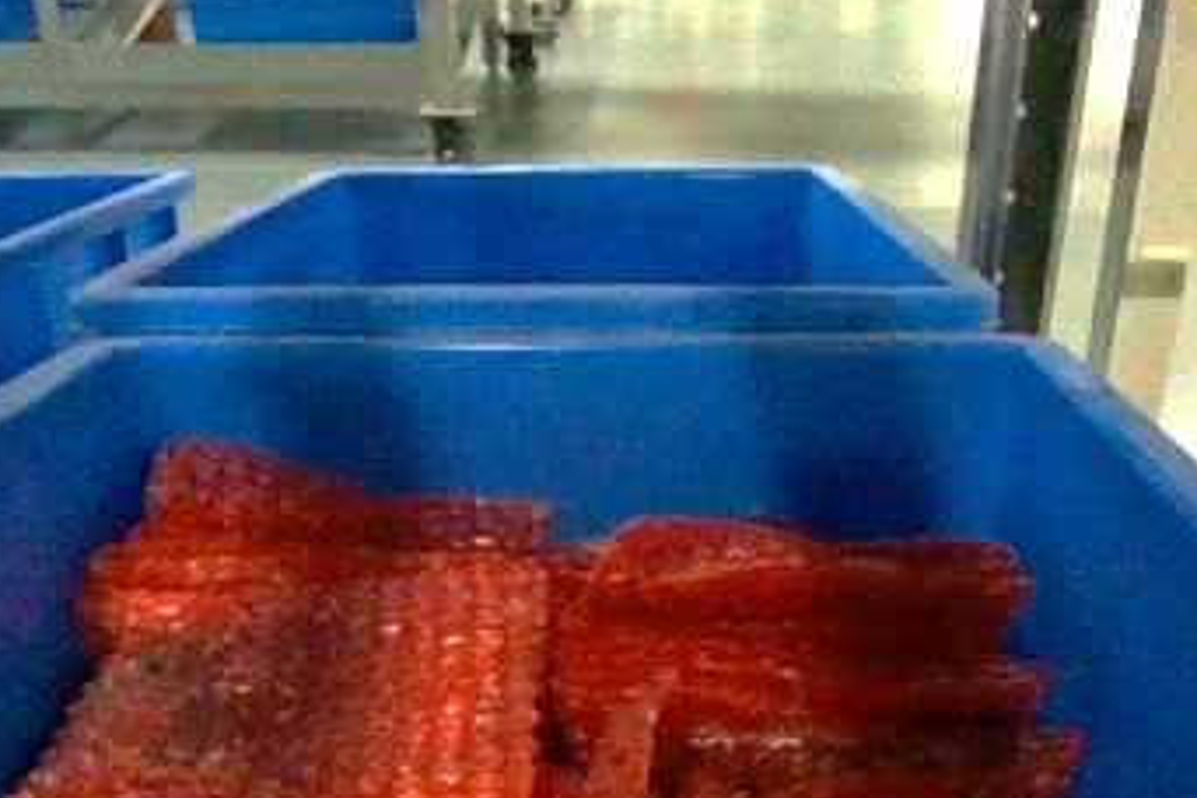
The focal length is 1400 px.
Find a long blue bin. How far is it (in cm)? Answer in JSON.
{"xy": [414, 253], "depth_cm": 94.2}
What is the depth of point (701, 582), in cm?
41.6
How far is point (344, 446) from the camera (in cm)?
50.3
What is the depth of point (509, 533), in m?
0.466
